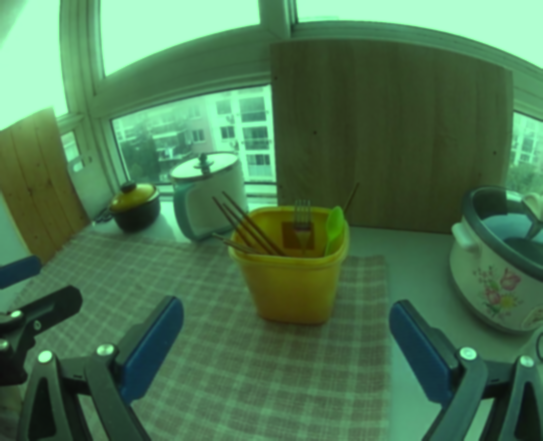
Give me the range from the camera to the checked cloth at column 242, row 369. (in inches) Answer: 11.6
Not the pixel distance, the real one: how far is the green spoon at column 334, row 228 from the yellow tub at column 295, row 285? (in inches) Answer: 3.7
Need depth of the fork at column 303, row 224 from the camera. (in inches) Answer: 13.5
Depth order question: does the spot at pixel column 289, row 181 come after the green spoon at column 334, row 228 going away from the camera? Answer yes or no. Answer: Yes
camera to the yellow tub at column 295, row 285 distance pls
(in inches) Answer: 11.4
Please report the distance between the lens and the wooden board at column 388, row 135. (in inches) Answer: 17.5
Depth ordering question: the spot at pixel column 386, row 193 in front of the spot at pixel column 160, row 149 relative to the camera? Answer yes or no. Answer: Yes
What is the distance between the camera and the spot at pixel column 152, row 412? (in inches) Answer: 9.2
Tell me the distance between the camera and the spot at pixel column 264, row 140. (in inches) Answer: 26.2
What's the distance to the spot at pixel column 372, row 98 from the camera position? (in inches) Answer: 16.7
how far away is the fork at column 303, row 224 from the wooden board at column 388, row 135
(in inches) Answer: 11.0
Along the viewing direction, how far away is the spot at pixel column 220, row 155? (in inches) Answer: 23.9
